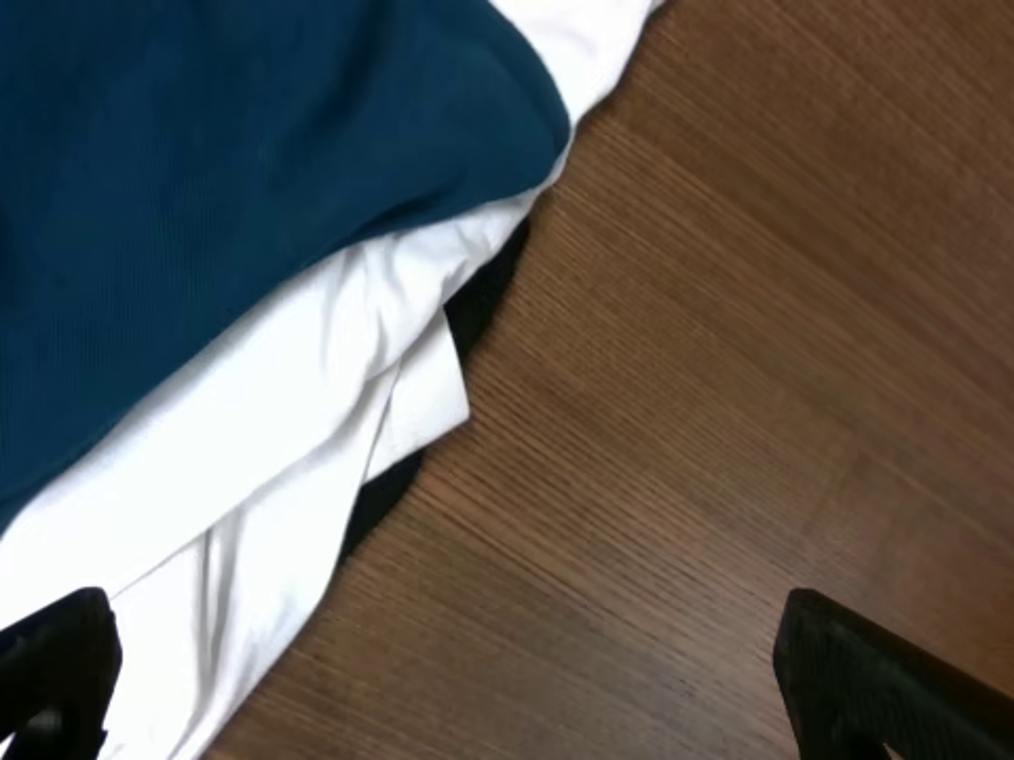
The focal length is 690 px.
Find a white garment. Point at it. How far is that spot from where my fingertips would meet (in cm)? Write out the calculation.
Where the fingertips would meet: at (446, 625), depth ~ 9.5 cm
White garment: at (191, 518), depth ~ 16.9 cm
Forward = object depth - fingertip depth = 16.9 - 9.5 = 7.4 cm
Right of the fingertips ~ -6.4 cm
Down from the fingertips ~ 0.0 cm
Straight-line distance = sqrt(forward**2 + right**2 + down**2) = sqrt(7.4**2 + (-6.4)**2 + 0.0**2) = 9.8 cm
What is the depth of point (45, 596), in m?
0.165
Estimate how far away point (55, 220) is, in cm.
16.3
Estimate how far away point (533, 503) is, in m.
0.215
